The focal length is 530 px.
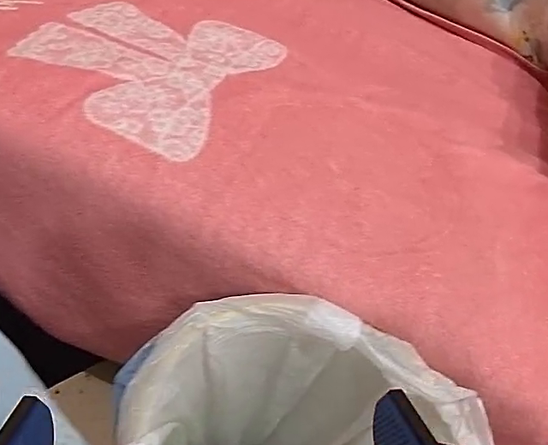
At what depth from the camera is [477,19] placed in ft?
2.77

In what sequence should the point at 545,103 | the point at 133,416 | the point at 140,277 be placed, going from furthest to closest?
the point at 545,103 → the point at 140,277 → the point at 133,416

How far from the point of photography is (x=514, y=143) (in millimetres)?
638

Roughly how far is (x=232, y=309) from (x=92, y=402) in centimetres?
26.3

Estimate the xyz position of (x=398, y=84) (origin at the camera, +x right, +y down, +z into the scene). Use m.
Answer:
(0.158, -0.173, 0.633)

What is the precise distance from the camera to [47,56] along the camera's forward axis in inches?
17.40

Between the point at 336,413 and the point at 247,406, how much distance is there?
0.08 meters

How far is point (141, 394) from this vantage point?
28.8 centimetres

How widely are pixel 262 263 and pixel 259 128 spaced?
14.6 cm

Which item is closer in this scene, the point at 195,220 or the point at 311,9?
the point at 195,220

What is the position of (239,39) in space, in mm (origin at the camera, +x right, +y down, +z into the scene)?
(-36, -210, 580)

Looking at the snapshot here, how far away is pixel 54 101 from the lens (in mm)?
400

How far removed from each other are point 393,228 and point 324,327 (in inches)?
4.85

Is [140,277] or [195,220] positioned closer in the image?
[195,220]

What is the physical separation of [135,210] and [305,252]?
0.13 metres

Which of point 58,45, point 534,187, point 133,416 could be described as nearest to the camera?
point 133,416

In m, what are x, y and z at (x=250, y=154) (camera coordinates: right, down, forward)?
(-0.019, -0.058, 0.445)

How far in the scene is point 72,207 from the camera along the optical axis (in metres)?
0.40

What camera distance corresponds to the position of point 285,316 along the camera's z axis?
0.36 metres

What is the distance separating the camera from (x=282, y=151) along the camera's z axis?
46.5cm

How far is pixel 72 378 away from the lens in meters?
0.52

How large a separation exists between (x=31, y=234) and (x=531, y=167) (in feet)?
1.88

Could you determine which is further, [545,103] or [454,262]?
[545,103]
